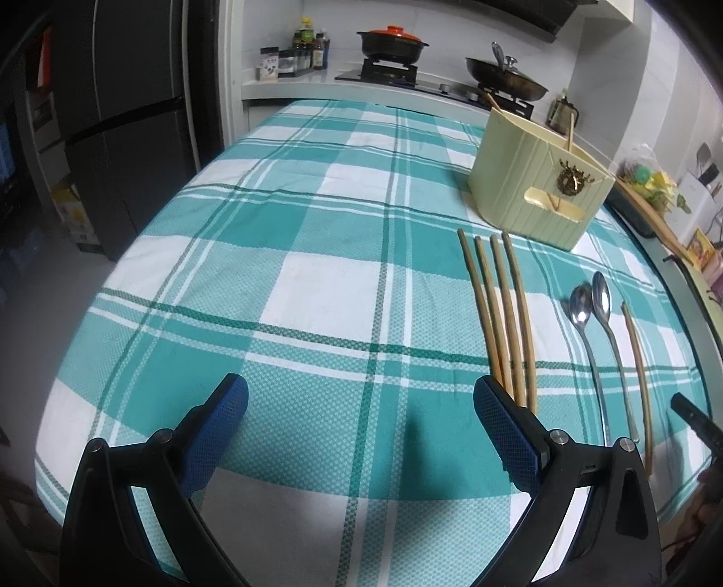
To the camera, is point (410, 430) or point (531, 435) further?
point (410, 430)

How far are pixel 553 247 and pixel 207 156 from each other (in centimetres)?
87.9

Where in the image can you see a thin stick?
(642, 375)

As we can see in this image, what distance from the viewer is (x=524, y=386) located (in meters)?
0.171

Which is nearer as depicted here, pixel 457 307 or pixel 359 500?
pixel 359 500

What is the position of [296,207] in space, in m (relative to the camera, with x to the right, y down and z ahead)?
(-0.064, -0.094, 0.270)

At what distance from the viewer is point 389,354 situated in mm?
178

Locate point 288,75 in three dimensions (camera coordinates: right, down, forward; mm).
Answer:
(-217, -684, 629)

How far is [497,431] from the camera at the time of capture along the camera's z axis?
0.087 metres

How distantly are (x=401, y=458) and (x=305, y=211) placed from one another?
0.234m

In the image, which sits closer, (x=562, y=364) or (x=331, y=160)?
(x=562, y=364)

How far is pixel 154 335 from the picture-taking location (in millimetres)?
163

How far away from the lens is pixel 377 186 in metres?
0.315

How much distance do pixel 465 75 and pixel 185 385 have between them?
4.590 ft

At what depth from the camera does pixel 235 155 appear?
0.347 metres

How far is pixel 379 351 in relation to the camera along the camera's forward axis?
180mm

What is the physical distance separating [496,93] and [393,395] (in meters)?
1.067

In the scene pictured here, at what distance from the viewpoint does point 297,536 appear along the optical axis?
102mm
